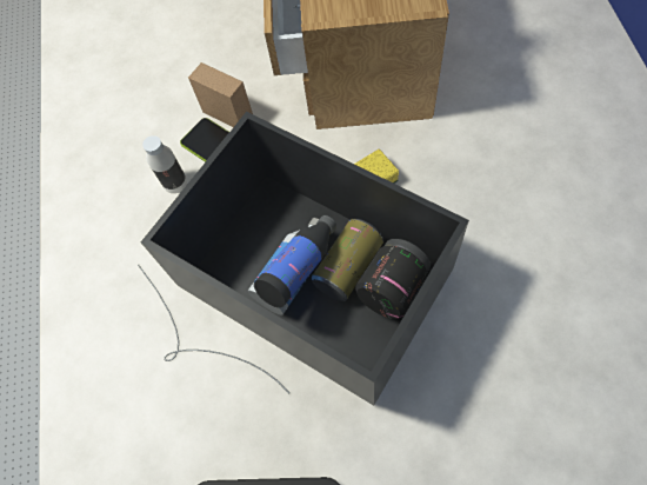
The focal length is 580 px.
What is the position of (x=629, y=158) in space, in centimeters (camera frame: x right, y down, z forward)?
(53.8, -14.7, 100.4)

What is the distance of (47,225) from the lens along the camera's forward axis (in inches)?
40.87

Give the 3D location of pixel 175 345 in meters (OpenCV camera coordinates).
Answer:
(-0.236, 0.165, 0.923)

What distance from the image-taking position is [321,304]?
930mm

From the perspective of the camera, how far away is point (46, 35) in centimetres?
124.0

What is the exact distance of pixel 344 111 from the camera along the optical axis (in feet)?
3.406

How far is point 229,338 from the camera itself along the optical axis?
0.921 m

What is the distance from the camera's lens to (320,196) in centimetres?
98.0

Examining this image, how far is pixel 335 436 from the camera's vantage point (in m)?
0.843

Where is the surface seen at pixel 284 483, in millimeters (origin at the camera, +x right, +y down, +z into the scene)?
(-56, 342, 812)

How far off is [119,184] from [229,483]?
56.7 centimetres

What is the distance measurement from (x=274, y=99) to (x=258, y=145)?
204 mm

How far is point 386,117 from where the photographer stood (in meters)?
1.060

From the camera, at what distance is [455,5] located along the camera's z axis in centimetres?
118.9
